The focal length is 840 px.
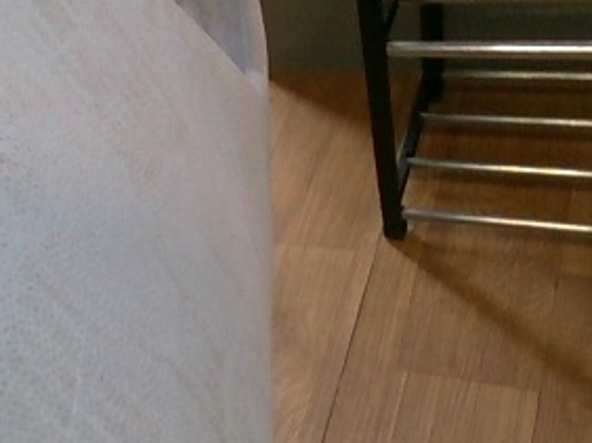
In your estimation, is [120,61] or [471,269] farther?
[471,269]

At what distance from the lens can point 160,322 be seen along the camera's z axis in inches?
2.83

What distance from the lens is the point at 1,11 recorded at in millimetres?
76

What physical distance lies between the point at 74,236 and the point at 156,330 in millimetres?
11

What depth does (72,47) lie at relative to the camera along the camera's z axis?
0.266 ft

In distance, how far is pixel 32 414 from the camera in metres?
0.058

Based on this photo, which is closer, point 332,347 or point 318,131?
point 332,347

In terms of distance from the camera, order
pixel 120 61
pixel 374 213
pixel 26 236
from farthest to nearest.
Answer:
pixel 374 213 → pixel 120 61 → pixel 26 236

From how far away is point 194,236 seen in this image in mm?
83

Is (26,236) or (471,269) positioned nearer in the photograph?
(26,236)

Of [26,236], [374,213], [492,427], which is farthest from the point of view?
[374,213]

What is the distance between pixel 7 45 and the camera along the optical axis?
75mm

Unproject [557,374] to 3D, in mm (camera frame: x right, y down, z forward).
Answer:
(184, 110, 611)

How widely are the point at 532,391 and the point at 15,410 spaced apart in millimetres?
586

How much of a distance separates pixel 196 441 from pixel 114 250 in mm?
18

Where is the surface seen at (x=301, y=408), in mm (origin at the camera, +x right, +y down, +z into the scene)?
(4, 139, 618)

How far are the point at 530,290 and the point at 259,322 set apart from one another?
0.601 metres

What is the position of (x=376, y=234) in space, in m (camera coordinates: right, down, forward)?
(0.067, 0.012, 0.730)

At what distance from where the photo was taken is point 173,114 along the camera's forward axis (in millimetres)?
92

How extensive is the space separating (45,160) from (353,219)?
67.9cm

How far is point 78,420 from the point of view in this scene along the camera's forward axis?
6.1cm

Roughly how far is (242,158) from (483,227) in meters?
0.628

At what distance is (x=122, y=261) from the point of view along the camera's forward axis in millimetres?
71
